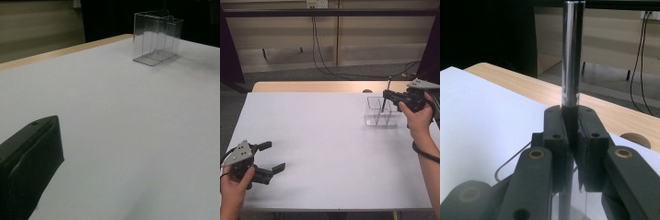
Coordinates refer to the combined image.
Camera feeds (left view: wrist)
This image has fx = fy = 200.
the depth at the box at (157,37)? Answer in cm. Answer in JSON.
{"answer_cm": 40.3}
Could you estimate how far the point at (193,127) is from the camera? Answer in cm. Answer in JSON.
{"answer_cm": 25.4}
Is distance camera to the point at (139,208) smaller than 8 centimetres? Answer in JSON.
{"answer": false}
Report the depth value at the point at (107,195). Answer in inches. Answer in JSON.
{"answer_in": 7.0}
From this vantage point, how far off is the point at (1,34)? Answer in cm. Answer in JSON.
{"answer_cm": 143.5}
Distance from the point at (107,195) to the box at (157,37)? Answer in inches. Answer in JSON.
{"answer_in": 13.2}
